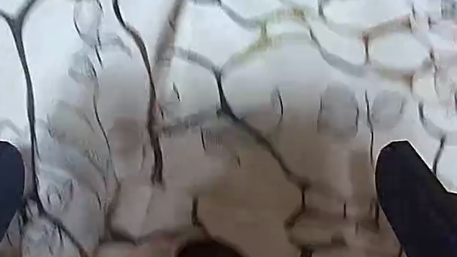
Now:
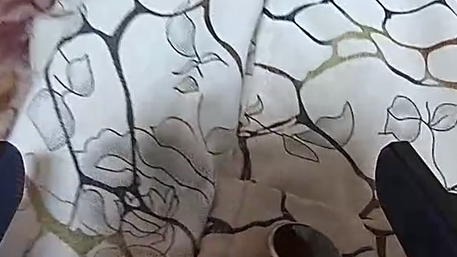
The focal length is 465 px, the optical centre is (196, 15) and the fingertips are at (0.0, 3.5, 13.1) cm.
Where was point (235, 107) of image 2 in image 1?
[142, 97]
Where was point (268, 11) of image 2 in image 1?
out of view
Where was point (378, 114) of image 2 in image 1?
[310, 106]
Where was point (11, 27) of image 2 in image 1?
out of view
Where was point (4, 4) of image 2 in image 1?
out of view
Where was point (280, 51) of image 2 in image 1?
[201, 35]
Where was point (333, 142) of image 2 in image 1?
[259, 138]
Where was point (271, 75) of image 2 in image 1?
[190, 62]
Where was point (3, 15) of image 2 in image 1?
out of view
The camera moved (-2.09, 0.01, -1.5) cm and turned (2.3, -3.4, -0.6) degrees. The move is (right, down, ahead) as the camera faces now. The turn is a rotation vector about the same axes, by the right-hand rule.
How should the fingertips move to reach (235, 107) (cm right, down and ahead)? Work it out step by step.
Match in image 1: (142, 97)
Lens distortion: small
With the camera's turn undone = (142, 97) rotated by (-2.3, 3.4, 0.6) degrees = (169, 115)
Shift in x = 169 − 235 = -66 px
Pixels from centre = 169 − 196 = -27 px
Depth = (focal length × move right − pixels from centre × move ahead) / shift = (465 × (-2.09) − (-27) × (-1.5)) / (-66) = (-971.85 − 40.5) / (-66) = -1012.35 / (-66) = 15.3 cm
Right of the camera = (x − centre x) × depth / focal length = (235 − 196) × 15.3 / 465 = 1.3 cm
Down from the camera = (y − centre y) × depth / focal length = (107 − 15) × 15.3 / 465 = 3.0 cm
From the fingertips = (right, down, depth) − fingertips = (1.3, 3.0, 15.3) − (0.0, 3.5, 13.1) = (1.3, -0.5, 2.2) cm
If I closed now, would that point be between the fingertips? no
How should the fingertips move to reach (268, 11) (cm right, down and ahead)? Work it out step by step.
Match in image 1: out of view, so can't triangulate
Depth by eye ≈ 18.5 cm
Right of the camera = (x − centre x) × depth / focal length = (268 − 196) × 18.5 / 465 = 2.9 cm
Down from the camera = (y − centre y) × depth / focal length = (11 − 15) × 18.5 / 465 = -0.2 cm
From the fingertips = (right, down, depth) − fingertips = (2.9, -0.2, 18.5) − (0.0, 3.5, 13.1) = (2.9, -3.7, 5.4) cm
If I closed now, would that point be between the fingertips? no
